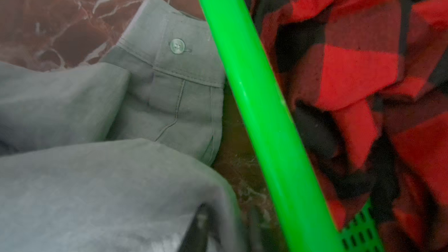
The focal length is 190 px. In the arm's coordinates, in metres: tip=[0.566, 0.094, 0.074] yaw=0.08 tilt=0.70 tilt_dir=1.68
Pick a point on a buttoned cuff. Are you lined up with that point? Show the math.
Buttoned cuff: pixel (172, 64)
Where the gripper would land if lowered straight down: (225, 191)
Gap right in the picture ~ -0.043 m
Gap up in the picture ~ 0.094 m
Picture right, in the arm's axes = (cos(yaw), sin(yaw)) = (cos(0.08), sin(0.08)) = (0.997, 0.080)
Picture up, in the arm's axes = (-sin(yaw), cos(yaw)) = (-0.080, 0.997)
Move = gap right * picture right + gap up * picture up = -0.043 * (0.997, 0.080) + 0.094 * (-0.080, 0.997) = (-0.050, 0.090) m
Goal = tip + move = (0.566, 0.094) + (-0.050, 0.090) = (0.516, 0.184) m
Length of the move = sqrt((-0.050)**2 + 0.090**2) = 0.103 m
Lined up (within 0.02 m)? 0.103 >= 0.02, so no
